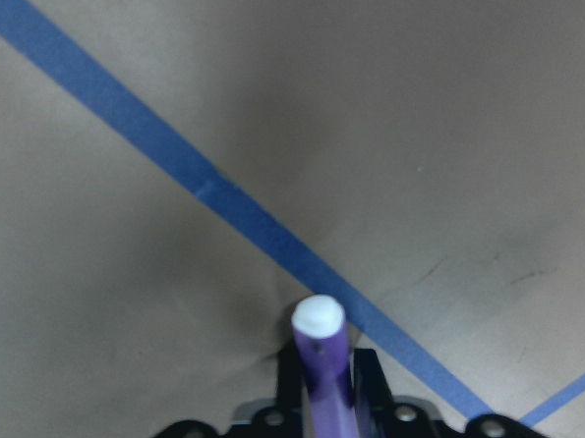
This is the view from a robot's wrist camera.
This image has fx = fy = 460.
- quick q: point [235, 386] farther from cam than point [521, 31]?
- yes
